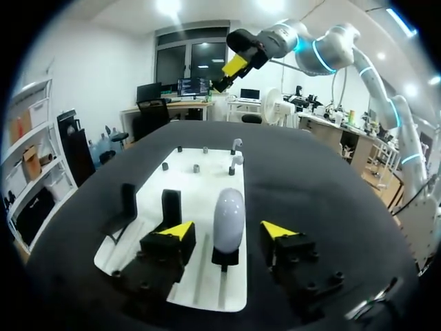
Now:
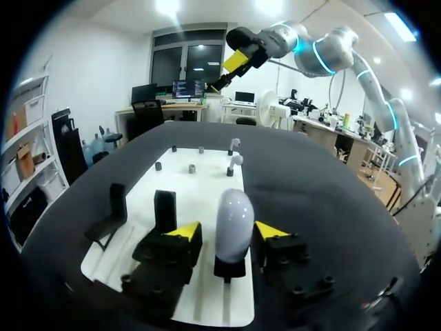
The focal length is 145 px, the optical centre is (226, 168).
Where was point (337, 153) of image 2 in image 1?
[343, 150]
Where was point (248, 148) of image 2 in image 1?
[251, 147]
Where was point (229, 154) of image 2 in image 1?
[232, 153]
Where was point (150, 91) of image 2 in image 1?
[155, 90]
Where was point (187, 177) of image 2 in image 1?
[191, 176]
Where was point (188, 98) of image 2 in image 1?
[193, 96]
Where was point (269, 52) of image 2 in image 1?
[268, 53]
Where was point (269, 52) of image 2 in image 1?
[269, 53]
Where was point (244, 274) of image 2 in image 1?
[237, 263]
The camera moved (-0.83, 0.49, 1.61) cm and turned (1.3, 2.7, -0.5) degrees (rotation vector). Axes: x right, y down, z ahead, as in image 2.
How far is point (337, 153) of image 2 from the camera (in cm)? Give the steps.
Match in image 1: (343, 150)
Lens distortion: too large to triangulate
Estimated depth: about 141.9 cm
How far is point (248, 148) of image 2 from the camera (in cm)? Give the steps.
Match in image 1: (251, 147)
Lens distortion: small
Corrected for the turn = (251, 147) rotated by (-1.3, -2.7, 0.5) degrees = (244, 151)
Parallax in x = 244 - 248 = -4 px, too small to triangulate
Estimated depth: about 36.1 cm
